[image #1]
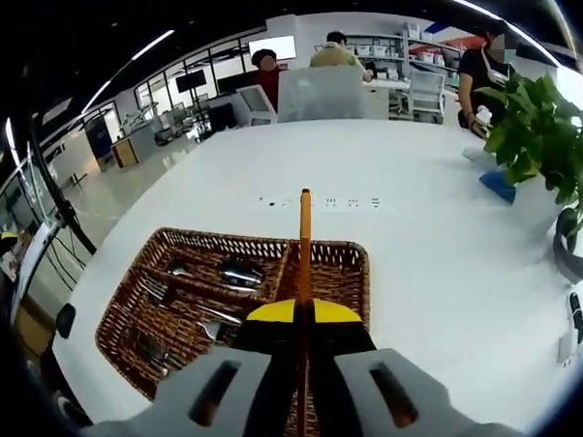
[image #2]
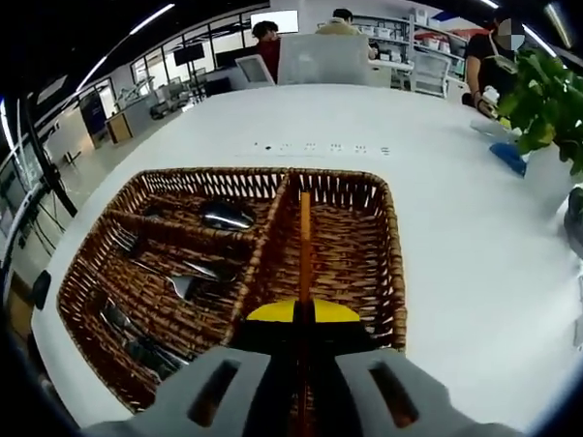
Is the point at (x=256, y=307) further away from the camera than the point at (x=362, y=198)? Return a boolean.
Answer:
False
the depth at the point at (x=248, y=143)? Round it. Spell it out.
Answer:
Thirty-six centimetres
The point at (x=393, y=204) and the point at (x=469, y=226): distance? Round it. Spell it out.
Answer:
Fifteen centimetres
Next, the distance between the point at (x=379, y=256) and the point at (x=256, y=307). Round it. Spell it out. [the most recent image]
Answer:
Eleven centimetres
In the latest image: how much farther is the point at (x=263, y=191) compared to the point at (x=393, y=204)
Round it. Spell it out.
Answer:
Eight centimetres
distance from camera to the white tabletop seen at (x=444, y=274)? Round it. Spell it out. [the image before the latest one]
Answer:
Twenty-three centimetres
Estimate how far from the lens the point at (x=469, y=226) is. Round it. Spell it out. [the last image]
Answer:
Eighteen centimetres
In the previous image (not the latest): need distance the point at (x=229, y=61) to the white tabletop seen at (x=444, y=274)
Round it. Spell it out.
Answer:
Five hundred eighty-five centimetres
